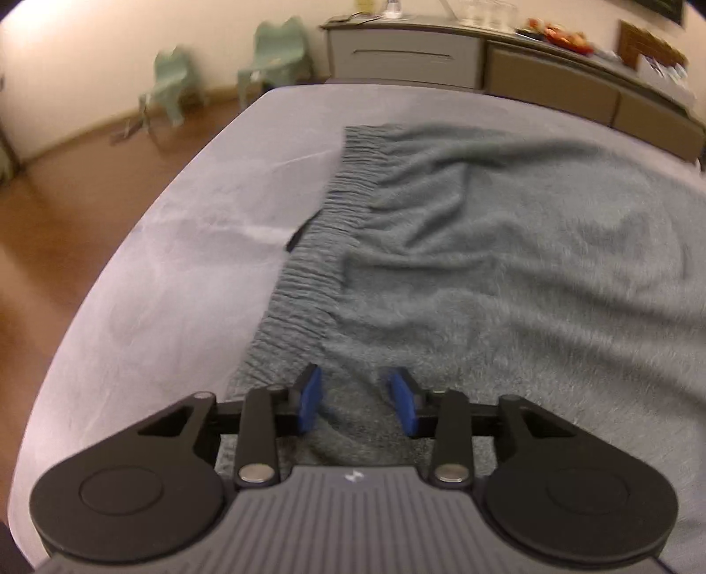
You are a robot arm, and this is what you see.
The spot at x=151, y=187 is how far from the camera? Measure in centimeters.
132 cm

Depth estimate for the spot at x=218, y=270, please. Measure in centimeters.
23 cm

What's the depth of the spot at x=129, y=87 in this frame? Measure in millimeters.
1673 mm

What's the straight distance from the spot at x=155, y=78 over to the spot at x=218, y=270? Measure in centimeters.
240 cm

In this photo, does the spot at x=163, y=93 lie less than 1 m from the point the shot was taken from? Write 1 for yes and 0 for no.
0

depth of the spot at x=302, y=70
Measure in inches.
56 in

